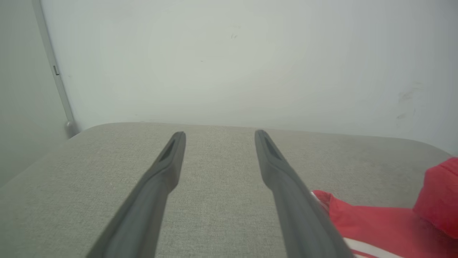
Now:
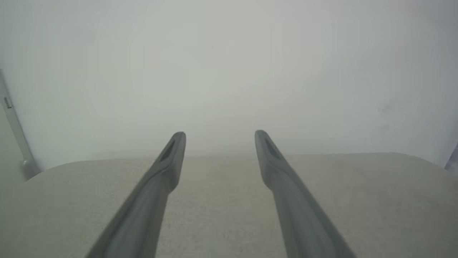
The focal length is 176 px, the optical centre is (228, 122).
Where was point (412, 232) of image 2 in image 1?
[407, 194]
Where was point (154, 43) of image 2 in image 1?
[186, 21]
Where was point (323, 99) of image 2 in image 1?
[341, 82]
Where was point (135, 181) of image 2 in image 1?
[170, 137]
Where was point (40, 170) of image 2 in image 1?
[79, 131]
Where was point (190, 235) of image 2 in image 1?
[218, 175]
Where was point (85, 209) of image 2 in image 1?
[133, 152]
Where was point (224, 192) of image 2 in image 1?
[245, 150]
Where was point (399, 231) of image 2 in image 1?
[395, 192]
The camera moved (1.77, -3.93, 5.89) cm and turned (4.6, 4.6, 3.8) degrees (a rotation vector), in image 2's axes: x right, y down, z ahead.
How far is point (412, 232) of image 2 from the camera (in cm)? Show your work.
In image 1: (407, 194)
Lens distortion: too large to triangulate
Depth: about 25.9 cm
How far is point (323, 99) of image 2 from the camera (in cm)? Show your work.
In image 1: (341, 82)
Lens distortion: small
Without the rotation = (341, 82) rotated by (-4.6, -4.6, -3.8) degrees = (318, 92)
Parallax in y = 92 - 99 = -7 px, too small to triangulate
Depth: about 65.8 cm
